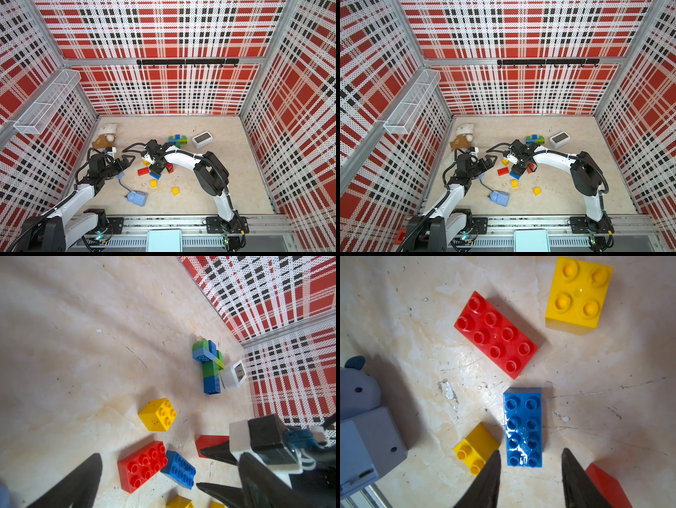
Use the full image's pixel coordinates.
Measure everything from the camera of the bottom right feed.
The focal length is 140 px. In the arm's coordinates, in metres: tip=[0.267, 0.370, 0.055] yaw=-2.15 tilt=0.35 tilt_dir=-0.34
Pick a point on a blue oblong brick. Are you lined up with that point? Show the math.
Blue oblong brick: pixel (523, 428)
Where the gripper would land: (531, 440)
Error right in the image ≈ -0.008 m
Error up in the image ≈ 0.008 m
Image right, in the arm's axes = (cos(yaw), sin(yaw)) = (cos(-2.15), sin(-2.15)) = (-0.547, -0.837)
Image up, in the arm's axes = (-sin(yaw), cos(yaw)) = (0.837, -0.547)
Move = error right * image right + error up * image up = -0.008 * (-0.547, -0.837) + 0.008 * (0.837, -0.547) = (0.011, 0.002) m
Goal = tip + move = (0.267, 0.370) + (0.011, 0.002) = (0.278, 0.372) m
Distance to move = sqrt(0.011^2 + 0.002^2) = 0.011 m
Lined up (within 0.02 m)? 0.011 < 0.02, so yes
